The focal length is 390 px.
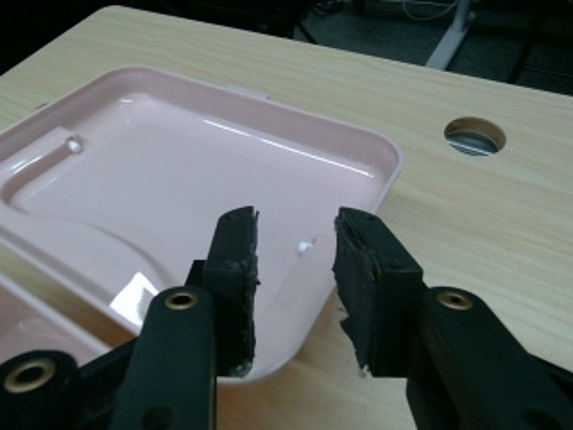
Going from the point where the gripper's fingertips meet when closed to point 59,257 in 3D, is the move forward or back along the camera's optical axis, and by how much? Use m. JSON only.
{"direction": "forward", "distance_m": 0.064}

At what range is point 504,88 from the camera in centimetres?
38.4

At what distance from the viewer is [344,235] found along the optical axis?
9.3 centimetres

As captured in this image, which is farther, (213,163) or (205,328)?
(213,163)

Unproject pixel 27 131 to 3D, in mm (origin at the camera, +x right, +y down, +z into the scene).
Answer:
(-160, -52, 229)

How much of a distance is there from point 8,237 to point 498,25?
182.5cm

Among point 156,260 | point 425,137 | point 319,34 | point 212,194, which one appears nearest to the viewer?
point 156,260

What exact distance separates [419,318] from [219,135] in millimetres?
207

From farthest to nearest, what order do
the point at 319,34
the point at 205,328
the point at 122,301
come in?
the point at 319,34, the point at 122,301, the point at 205,328

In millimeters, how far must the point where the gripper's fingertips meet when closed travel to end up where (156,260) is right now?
103

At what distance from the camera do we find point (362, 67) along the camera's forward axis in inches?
16.64

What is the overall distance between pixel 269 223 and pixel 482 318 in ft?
0.491

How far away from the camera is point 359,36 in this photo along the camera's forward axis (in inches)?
63.24

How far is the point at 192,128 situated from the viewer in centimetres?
26.0

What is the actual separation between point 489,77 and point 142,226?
4.862 feet

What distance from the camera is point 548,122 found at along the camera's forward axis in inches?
13.91

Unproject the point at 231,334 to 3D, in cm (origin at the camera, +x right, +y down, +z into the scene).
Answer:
(-1.1, 2.4, 7.7)

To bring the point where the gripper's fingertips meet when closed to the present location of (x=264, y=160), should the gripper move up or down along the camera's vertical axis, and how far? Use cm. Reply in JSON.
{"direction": "up", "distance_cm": 4.2}

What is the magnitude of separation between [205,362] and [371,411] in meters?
0.202

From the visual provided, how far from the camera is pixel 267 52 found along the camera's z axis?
45.4 cm

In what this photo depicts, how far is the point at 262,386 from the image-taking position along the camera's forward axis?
0.777ft

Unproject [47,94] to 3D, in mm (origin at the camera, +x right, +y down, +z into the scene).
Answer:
(-282, -143, 439)

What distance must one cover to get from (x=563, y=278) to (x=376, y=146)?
0.531 feet

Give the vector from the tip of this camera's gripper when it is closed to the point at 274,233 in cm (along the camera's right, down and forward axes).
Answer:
(-0.8, 0.1, 9.2)

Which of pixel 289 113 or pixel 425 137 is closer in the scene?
pixel 289 113

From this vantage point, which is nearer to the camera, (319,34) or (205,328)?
(205,328)

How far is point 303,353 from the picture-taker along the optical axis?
247 mm
